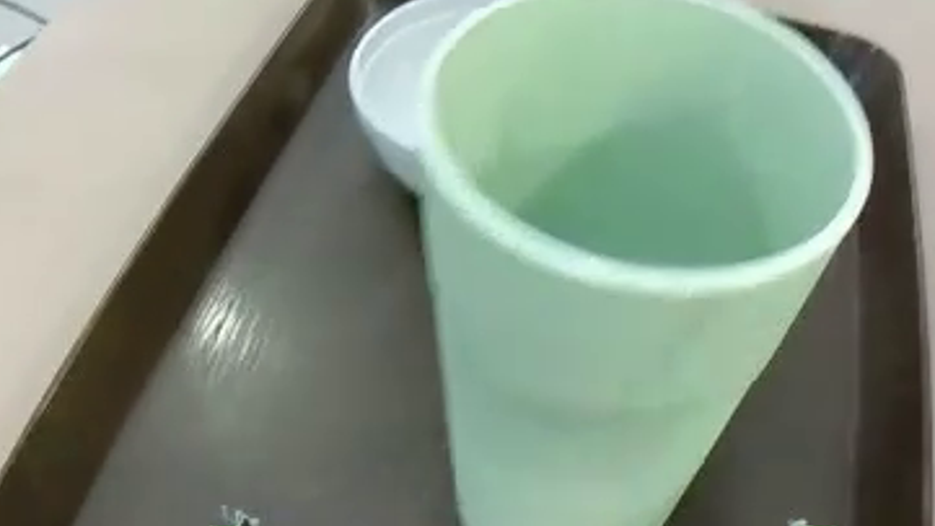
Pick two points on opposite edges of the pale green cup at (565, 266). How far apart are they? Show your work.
Actual size: about 13.1 cm
Edge pixels: (451, 452), (730, 0)
Apparent size = sqrt((730 - 451)^2 + (452 - 0)^2) = 531 px
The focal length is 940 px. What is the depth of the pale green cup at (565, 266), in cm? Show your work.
Distance = focal length * actual size / apparent size = 940 * 13.1 / 531 = 23.2 cm
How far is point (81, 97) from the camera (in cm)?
42.9
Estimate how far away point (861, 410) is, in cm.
32.5
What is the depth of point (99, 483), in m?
0.29
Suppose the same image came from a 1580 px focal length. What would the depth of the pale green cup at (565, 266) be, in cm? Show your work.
Distance = focal length * actual size / apparent size = 1580 * 13.1 / 531 = 39.0 cm
